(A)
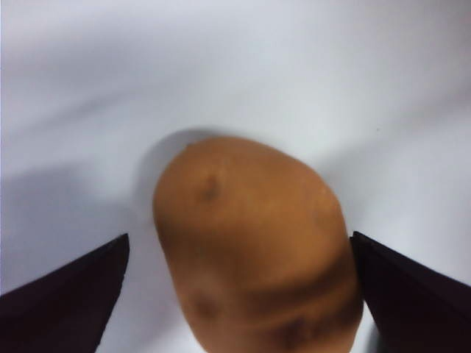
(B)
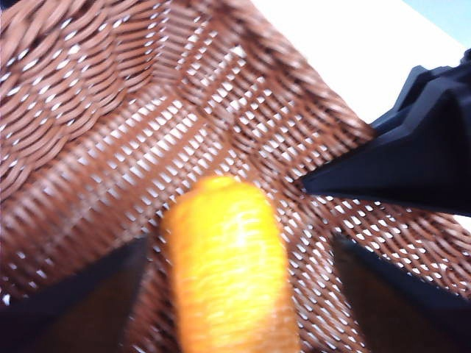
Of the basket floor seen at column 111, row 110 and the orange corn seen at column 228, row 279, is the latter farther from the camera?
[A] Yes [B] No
B
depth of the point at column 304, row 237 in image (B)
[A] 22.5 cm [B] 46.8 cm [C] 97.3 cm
A
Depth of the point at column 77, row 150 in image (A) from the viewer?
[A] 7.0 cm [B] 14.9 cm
B
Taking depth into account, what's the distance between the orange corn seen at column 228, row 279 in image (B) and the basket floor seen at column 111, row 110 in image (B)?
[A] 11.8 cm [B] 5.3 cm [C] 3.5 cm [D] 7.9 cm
A
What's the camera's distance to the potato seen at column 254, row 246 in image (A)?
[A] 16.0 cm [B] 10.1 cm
B
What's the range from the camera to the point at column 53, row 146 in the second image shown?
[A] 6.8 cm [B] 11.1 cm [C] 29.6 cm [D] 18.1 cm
D
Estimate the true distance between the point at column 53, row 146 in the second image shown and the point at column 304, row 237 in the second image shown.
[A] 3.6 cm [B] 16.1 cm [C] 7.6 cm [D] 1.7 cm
B
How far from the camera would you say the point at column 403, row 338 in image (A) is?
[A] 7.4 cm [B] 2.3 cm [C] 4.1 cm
A
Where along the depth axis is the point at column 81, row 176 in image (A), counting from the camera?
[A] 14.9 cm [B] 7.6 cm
A
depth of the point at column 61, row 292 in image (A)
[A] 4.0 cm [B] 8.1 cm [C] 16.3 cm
B
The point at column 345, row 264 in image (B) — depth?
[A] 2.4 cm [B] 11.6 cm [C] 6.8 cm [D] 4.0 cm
B
